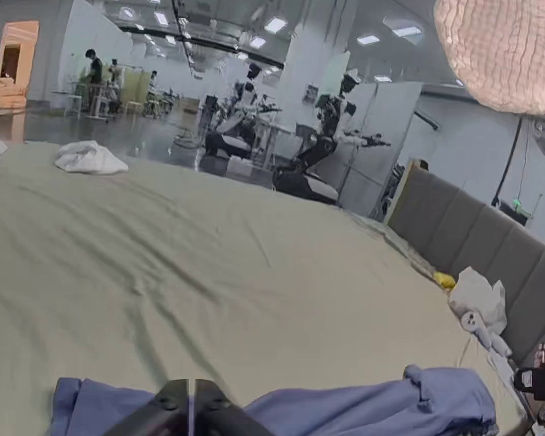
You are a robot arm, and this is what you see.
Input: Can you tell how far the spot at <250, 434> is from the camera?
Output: approx. 0.067 m
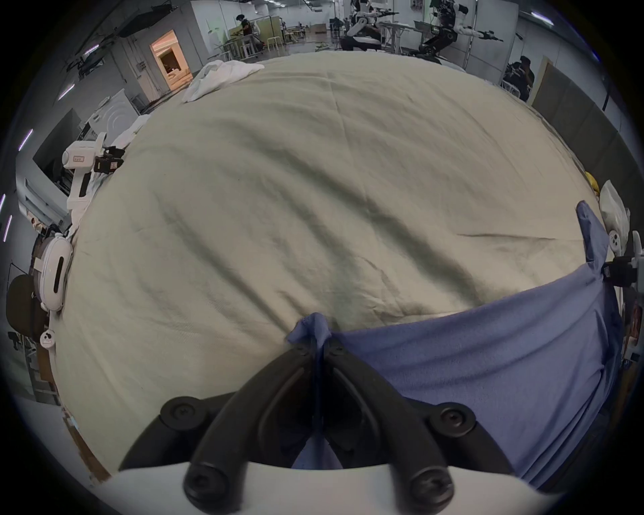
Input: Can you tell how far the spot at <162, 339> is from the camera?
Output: approx. 0.134 m
